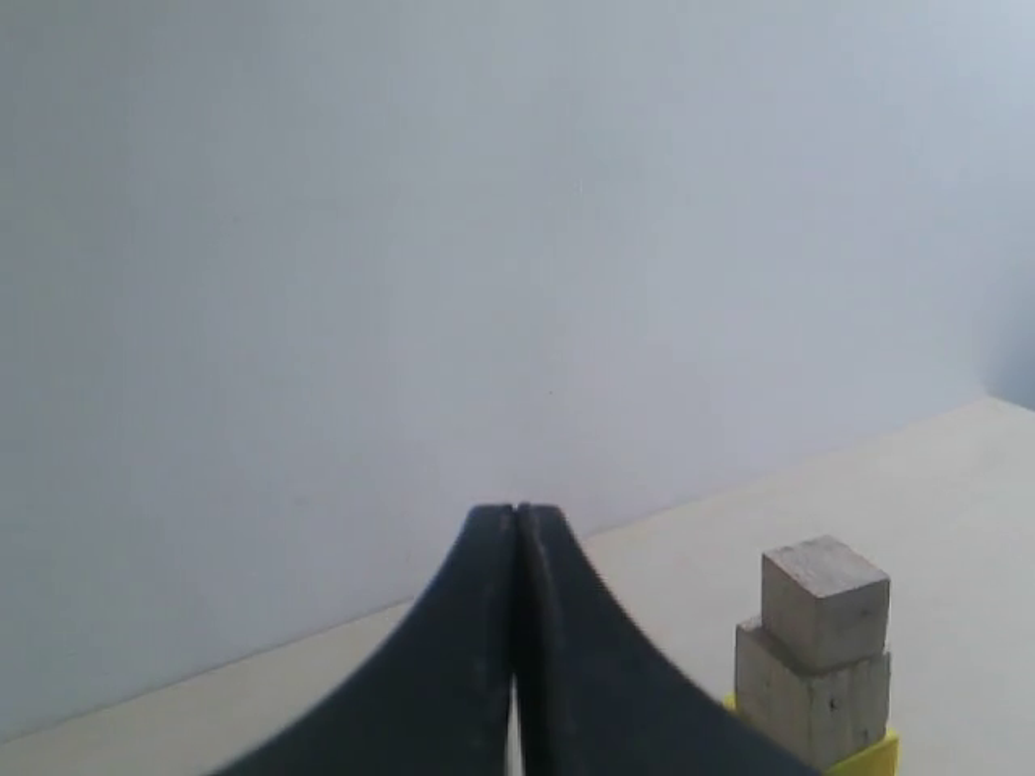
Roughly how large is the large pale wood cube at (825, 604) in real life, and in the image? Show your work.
Physical size ≈ 5.9 cm
Endpoints: (825, 537), (825, 670)
Size in the image = 670 - 537 = 133 px
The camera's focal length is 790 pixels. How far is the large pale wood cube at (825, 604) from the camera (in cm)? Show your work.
Distance = focal length · physical size / size in the image = 790 · 5.9 / 133 = 35.0 cm
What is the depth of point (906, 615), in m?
0.664
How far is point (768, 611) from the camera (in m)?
0.376
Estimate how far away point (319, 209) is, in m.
0.589
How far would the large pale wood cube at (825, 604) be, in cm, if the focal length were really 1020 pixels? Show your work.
Distance = focal length · physical size / size in the image = 1020 · 5.9 / 133 = 45.2 cm
